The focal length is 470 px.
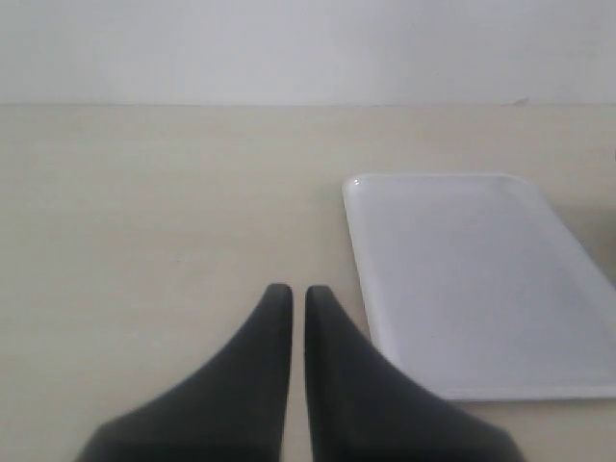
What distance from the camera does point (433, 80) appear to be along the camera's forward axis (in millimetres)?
654

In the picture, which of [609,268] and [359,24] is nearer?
[609,268]

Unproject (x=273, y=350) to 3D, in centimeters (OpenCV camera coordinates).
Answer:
(-0.6, 2.5, 8.3)

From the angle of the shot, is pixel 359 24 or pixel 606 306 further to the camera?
pixel 359 24

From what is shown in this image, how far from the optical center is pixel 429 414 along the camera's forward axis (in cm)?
6.2

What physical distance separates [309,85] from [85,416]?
0.485m

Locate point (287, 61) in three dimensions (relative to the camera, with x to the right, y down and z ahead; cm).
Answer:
(-2.4, -19.4, 62.2)

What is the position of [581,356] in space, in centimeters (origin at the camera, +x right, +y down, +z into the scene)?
(18.8, 10.0, 32.6)

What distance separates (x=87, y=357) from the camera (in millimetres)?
315

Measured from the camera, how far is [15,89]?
0.623 m

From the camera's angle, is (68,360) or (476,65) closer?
(68,360)

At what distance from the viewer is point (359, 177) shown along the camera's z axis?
49.9cm

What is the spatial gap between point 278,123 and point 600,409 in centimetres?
45.3

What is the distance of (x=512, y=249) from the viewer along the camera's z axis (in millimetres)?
418

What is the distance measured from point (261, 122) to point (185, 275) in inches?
11.51

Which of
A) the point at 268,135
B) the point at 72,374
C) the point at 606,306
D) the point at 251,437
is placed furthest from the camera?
the point at 268,135

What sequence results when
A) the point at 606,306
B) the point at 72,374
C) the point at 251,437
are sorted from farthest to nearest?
1. the point at 606,306
2. the point at 72,374
3. the point at 251,437

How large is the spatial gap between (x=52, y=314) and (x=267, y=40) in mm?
411

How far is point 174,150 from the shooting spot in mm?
548

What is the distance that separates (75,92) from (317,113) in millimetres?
321

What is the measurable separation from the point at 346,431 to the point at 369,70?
0.626 m

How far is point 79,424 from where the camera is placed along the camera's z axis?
27.7cm

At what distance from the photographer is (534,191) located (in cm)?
49.1
